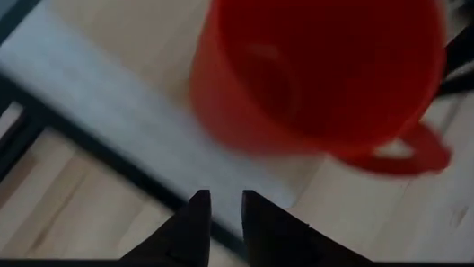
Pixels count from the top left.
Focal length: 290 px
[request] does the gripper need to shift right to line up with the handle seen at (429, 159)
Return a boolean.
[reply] true
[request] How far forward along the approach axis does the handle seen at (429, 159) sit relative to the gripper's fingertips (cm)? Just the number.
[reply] 1.4
